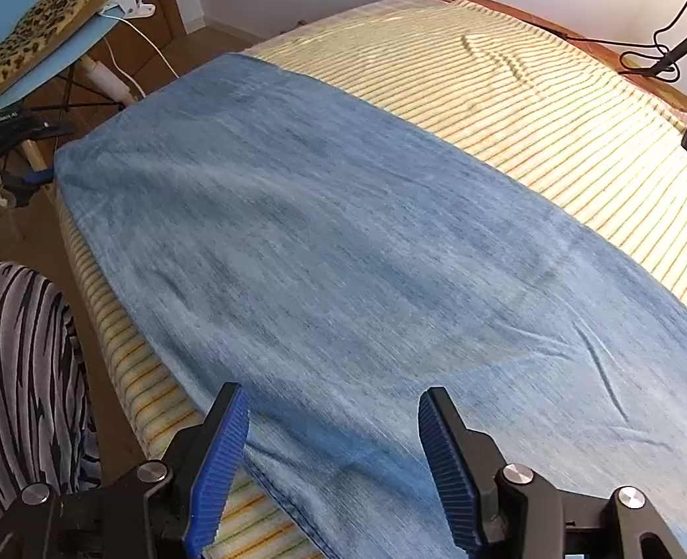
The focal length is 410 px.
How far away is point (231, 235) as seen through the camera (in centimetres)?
25.9

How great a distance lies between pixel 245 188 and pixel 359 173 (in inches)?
3.26

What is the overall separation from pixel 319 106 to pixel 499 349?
0.850 feet

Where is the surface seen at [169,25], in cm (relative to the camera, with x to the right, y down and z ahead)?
(-73.5, -111.1, 137.6)

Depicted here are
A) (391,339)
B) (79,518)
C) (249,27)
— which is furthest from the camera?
(249,27)

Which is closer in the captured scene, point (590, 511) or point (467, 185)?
point (590, 511)

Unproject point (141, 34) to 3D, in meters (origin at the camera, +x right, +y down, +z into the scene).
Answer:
(-0.776, -0.978, 1.226)

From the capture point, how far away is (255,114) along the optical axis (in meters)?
0.34

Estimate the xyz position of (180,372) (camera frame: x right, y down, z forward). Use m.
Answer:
(-0.091, 0.051, 0.209)

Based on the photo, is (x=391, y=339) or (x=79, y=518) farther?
(x=391, y=339)

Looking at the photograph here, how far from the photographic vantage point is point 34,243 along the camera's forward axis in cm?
87.1

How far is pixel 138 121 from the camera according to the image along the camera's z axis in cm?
36.5

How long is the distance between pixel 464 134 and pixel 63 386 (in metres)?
0.38

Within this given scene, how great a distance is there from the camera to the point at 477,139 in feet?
1.00

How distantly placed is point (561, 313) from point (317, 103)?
26.7 centimetres

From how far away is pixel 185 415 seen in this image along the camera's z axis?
0.20 m

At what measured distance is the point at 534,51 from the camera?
1.298ft

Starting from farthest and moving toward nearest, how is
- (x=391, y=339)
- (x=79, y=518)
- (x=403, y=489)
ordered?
(x=391, y=339) → (x=403, y=489) → (x=79, y=518)

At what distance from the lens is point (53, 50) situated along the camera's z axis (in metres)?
0.49

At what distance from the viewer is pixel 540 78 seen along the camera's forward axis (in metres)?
0.36

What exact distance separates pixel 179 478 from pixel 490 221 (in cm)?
23.3

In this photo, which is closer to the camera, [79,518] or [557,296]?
[79,518]

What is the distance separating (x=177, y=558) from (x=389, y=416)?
136mm
